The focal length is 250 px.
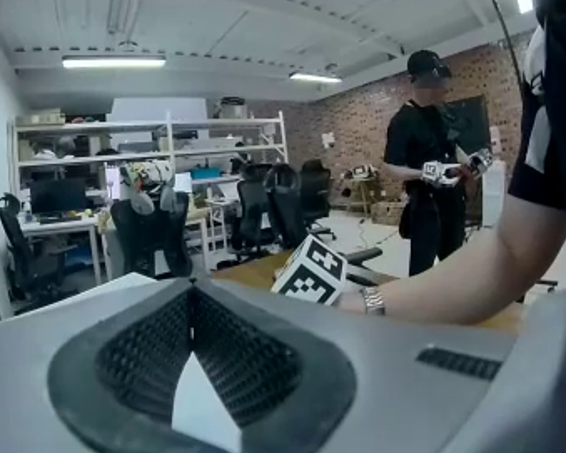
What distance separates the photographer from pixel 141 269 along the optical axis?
1.53 metres

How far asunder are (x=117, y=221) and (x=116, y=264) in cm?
36.0

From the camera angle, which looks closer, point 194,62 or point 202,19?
point 202,19

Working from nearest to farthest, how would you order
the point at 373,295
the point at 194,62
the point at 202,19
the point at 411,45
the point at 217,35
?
the point at 373,295
the point at 202,19
the point at 217,35
the point at 194,62
the point at 411,45

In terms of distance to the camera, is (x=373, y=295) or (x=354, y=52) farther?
(x=354, y=52)

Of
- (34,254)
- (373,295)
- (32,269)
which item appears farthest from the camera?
(34,254)

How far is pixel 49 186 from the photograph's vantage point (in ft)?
6.14

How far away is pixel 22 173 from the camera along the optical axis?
189.2cm

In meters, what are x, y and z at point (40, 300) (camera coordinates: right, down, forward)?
(-2.026, 0.828, 1.614)

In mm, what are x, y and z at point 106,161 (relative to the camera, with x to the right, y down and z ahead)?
(-2050, -700, 2402)

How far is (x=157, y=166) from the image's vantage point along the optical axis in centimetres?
131.4

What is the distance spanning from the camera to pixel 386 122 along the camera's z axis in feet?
14.45

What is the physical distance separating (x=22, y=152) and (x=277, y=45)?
148.14 inches

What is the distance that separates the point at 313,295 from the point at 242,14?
10.030 feet

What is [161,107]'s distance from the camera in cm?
324.2

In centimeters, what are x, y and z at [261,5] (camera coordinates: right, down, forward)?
(-4.6, -207.8, 188.6)

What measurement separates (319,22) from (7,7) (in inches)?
132.76

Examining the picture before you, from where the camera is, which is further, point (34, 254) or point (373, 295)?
point (34, 254)

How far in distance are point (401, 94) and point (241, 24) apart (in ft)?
9.93

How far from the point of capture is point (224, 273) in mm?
1082

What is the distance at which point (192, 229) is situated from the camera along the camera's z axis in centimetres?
313.8

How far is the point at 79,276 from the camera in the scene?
91.27 inches

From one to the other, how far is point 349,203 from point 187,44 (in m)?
4.08
